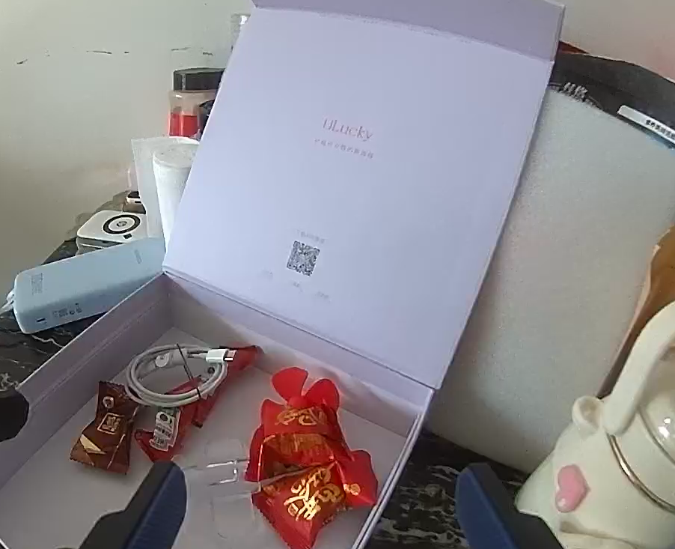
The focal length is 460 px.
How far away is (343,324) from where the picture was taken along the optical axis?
294 mm

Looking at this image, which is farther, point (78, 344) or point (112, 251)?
point (112, 251)

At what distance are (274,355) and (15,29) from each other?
22.20 inches

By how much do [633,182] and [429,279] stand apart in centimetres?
14.7

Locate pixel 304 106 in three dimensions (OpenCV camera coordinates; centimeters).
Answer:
(-2.2, -11.7, 30.4)

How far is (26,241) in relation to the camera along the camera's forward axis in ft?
2.060

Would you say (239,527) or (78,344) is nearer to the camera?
(239,527)

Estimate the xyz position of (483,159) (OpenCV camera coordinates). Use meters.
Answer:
(0.088, -0.072, 0.264)

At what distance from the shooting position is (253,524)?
0.788ft

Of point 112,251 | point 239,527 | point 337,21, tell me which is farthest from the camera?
point 112,251

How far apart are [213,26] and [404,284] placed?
37.2 cm

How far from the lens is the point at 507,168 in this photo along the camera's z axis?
260 mm

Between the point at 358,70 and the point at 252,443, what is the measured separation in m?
0.253

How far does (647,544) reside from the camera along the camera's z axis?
15.5 cm

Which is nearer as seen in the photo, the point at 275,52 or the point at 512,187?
the point at 512,187

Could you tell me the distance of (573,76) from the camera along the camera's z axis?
1.079 feet

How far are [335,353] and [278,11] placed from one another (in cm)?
26.3

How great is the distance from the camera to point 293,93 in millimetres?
307

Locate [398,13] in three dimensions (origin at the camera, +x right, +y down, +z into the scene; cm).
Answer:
(4.2, -17.7, 27.4)

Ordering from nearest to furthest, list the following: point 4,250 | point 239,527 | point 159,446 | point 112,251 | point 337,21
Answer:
1. point 239,527
2. point 159,446
3. point 337,21
4. point 112,251
5. point 4,250

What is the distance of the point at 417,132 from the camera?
0.278 metres

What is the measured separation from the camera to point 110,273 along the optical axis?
0.380 meters

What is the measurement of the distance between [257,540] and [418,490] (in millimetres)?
112
